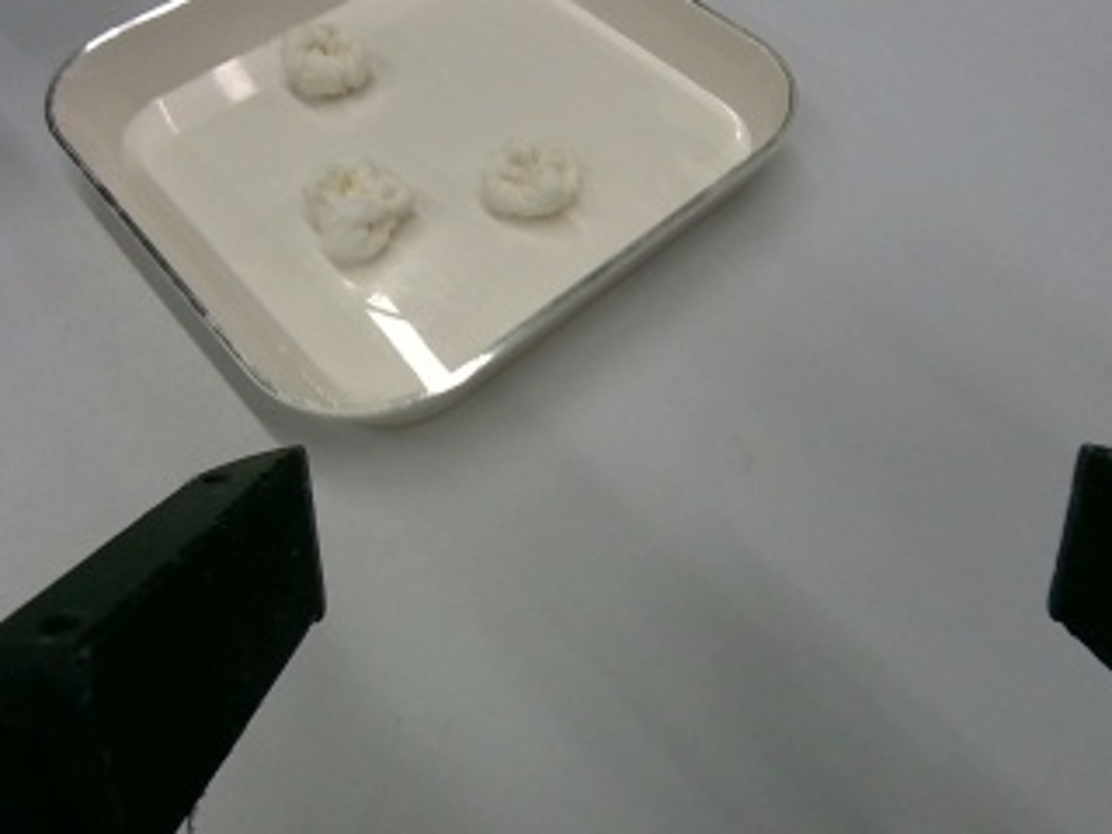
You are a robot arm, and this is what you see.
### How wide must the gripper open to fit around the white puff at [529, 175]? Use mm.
23mm.

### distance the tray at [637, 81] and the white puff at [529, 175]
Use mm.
54mm.

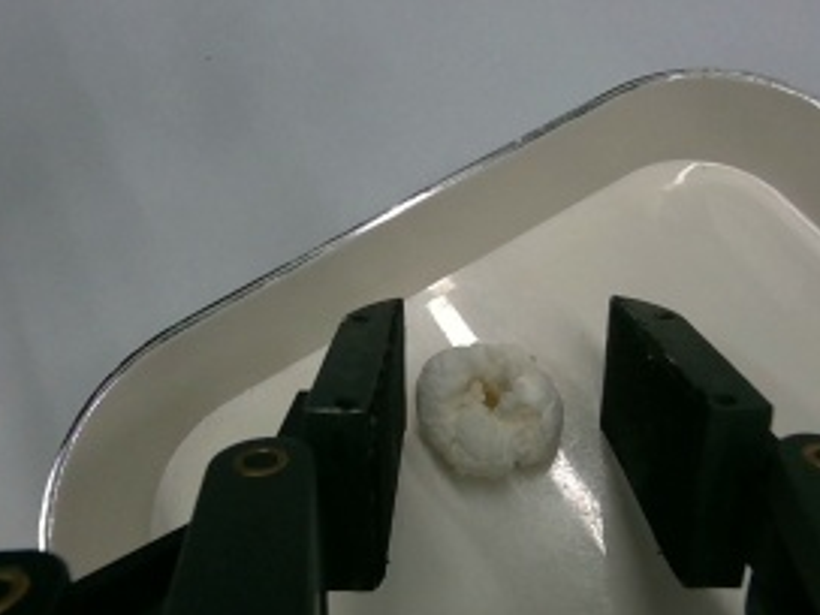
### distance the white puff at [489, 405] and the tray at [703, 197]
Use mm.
65mm.

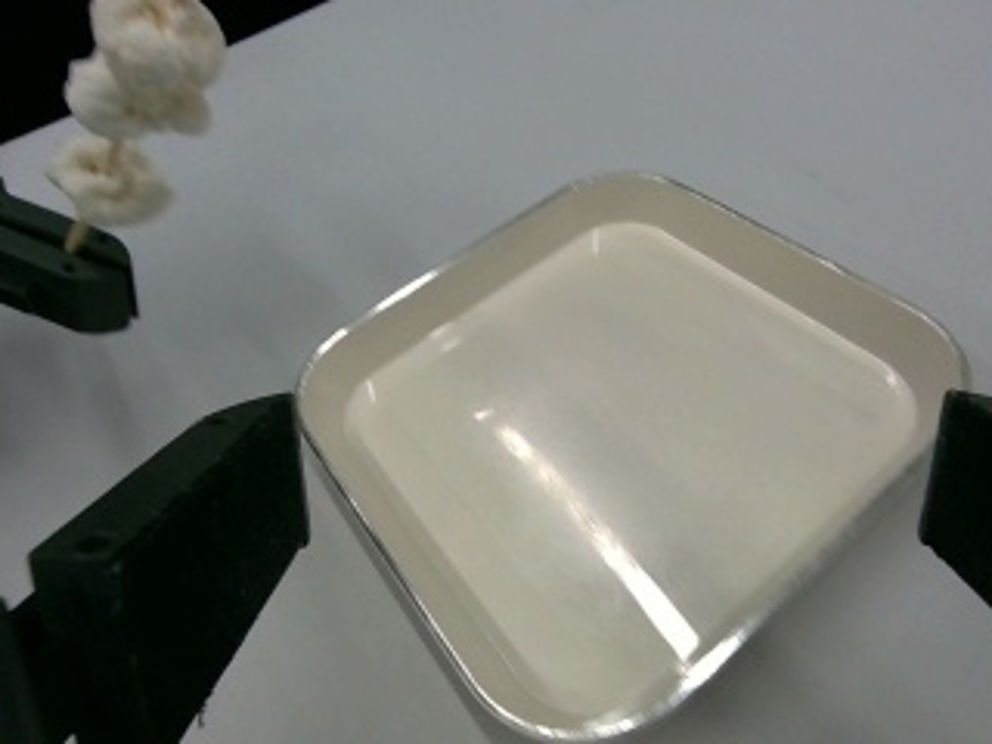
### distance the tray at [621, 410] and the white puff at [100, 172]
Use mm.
143mm.

